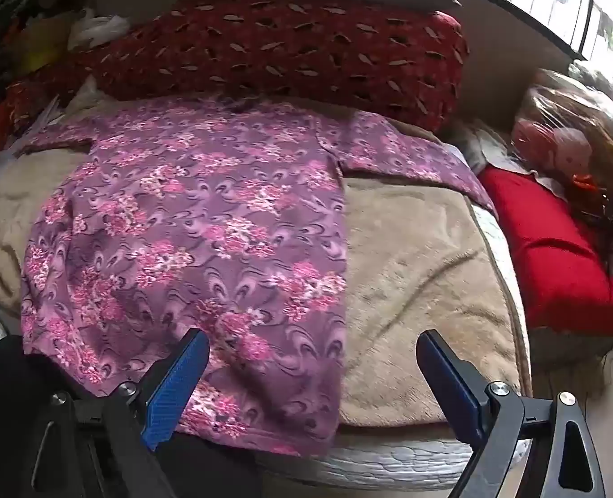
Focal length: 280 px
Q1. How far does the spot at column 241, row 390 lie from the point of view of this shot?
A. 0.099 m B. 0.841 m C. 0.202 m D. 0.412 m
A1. C

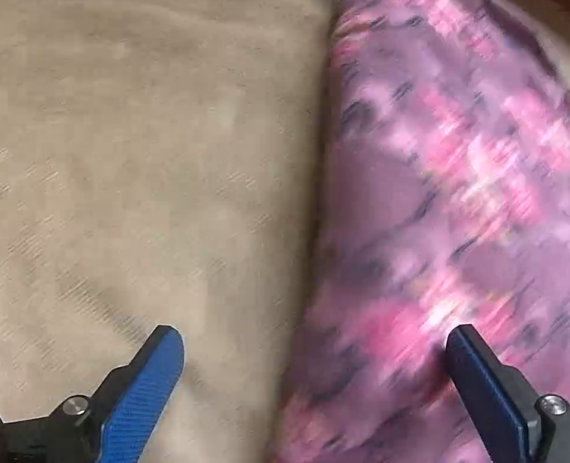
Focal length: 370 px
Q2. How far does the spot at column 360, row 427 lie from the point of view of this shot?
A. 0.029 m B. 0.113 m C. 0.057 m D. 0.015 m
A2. B

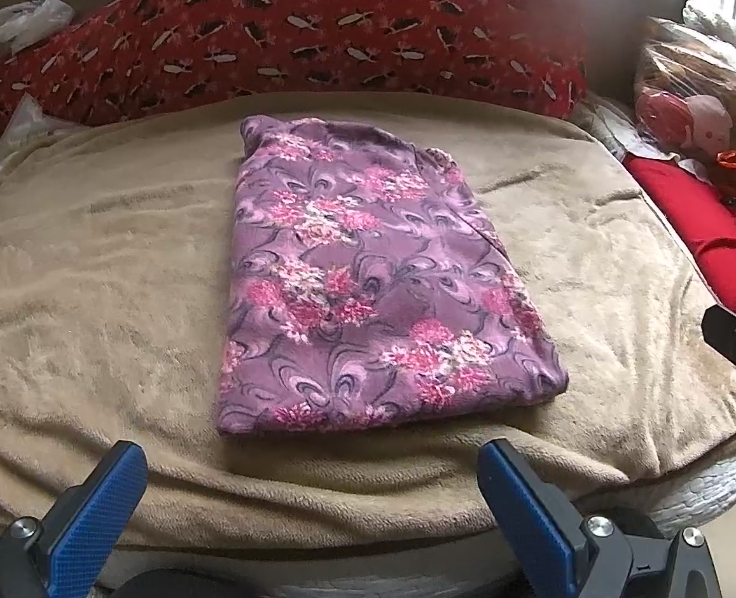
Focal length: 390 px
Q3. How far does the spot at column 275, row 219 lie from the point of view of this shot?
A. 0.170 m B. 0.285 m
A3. B

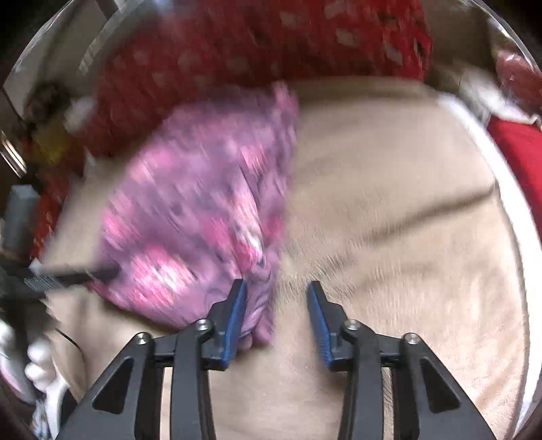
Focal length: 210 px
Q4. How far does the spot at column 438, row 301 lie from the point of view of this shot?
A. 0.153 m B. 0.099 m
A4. B

